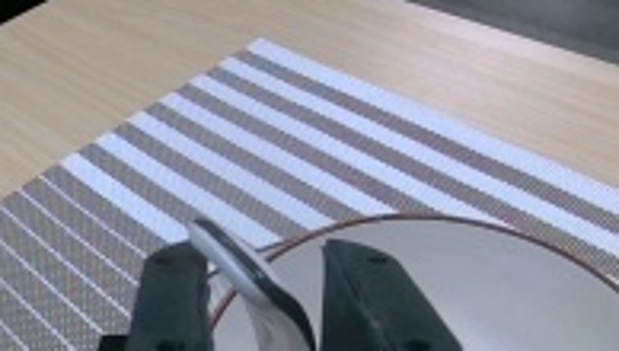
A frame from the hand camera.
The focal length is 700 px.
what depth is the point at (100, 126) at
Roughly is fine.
36 cm

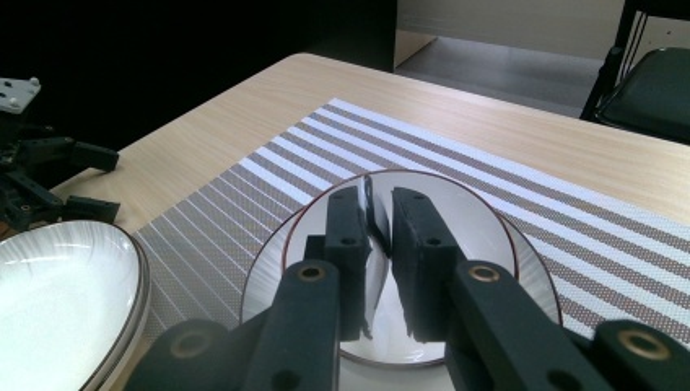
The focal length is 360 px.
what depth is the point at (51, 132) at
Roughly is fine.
36 cm

